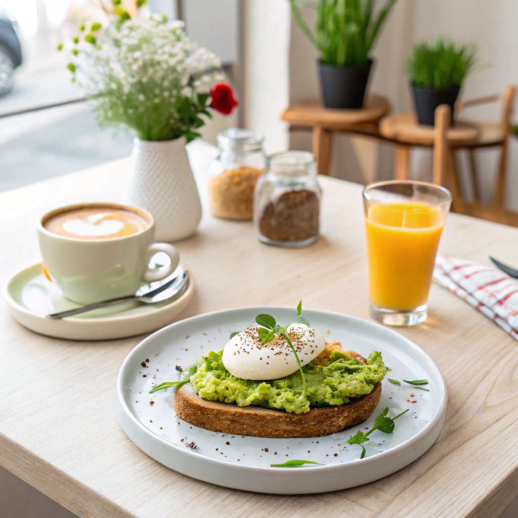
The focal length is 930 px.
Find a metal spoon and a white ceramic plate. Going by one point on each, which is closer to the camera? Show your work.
Metal spoon: pixel (138, 296), depth ≈ 77.7 cm
White ceramic plate: pixel (264, 452), depth ≈ 60.7 cm
Depths: 60.7 < 77.7
Closer to the camera: white ceramic plate
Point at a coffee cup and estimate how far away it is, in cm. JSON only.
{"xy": [101, 251], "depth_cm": 74.4}
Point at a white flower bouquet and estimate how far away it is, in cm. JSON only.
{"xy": [148, 76], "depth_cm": 86.4}
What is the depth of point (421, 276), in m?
0.76
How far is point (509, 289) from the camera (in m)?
0.79
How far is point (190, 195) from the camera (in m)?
0.93
